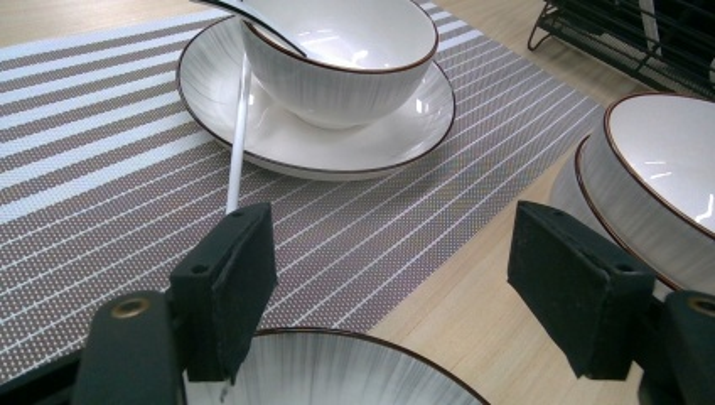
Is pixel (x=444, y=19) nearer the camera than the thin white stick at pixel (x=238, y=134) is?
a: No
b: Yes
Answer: a
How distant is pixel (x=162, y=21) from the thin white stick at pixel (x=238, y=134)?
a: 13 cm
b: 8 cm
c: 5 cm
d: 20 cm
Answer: d
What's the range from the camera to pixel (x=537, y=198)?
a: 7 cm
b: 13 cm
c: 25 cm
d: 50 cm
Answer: c
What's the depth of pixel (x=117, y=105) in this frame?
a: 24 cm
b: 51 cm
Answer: a
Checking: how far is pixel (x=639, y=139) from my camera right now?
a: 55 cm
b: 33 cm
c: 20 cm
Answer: c
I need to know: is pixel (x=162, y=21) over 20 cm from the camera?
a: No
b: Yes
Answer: b
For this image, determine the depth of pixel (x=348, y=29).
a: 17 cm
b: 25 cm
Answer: b
